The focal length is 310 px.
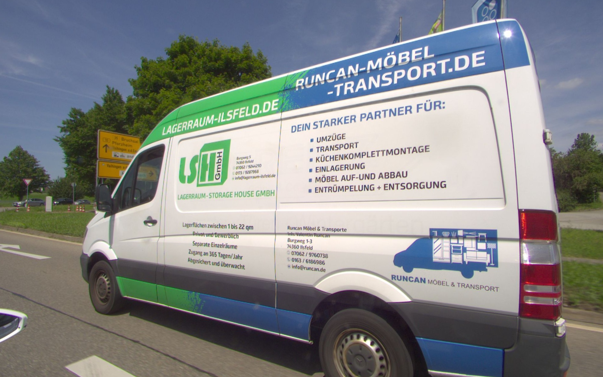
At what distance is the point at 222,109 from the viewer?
10.5ft

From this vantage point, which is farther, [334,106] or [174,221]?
[174,221]

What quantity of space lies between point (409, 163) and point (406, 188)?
0.17 m

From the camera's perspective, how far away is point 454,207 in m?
1.94

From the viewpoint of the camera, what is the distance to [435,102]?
2104 mm

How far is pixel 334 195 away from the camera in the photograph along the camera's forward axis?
2.38m

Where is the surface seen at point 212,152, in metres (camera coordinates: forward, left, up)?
(3.17, 0.91, 0.35)

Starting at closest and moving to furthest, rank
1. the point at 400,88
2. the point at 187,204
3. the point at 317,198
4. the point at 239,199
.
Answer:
the point at 400,88
the point at 317,198
the point at 239,199
the point at 187,204

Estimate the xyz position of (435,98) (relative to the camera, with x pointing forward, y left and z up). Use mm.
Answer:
(2108, -905, 585)

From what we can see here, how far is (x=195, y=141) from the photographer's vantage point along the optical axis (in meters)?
3.33

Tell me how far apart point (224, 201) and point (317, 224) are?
1057mm

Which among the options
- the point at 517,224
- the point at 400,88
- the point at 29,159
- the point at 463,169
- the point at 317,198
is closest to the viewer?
the point at 517,224

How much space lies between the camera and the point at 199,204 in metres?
3.16

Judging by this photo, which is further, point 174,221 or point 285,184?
point 174,221

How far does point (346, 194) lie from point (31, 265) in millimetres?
8296

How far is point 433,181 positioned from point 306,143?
3.42ft

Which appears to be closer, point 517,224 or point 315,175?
point 517,224

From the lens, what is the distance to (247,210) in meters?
2.82

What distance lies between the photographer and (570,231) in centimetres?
162

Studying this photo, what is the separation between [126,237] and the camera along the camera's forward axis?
12.5 ft

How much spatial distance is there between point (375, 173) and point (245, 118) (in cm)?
142

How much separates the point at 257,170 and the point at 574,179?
219 cm

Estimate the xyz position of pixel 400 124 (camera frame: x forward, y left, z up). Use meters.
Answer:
(2.20, -0.70, 0.44)
